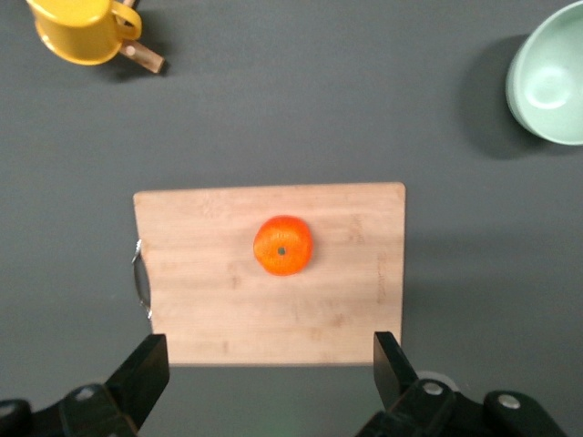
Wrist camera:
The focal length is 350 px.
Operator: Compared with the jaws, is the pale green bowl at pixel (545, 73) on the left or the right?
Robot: Right for the pale green bowl at pixel (545, 73).
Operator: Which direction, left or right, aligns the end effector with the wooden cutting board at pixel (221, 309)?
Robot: The answer is left.
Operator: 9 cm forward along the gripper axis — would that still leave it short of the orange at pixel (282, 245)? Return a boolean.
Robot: true
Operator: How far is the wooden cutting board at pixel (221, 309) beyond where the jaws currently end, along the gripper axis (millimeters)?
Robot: 296 mm.
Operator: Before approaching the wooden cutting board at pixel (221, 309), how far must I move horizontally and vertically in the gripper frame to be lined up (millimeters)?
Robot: Shift 86 mm to the left and 80 mm down.
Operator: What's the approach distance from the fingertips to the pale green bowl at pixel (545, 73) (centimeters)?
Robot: 24 cm.
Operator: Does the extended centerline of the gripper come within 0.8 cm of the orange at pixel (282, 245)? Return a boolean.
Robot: false
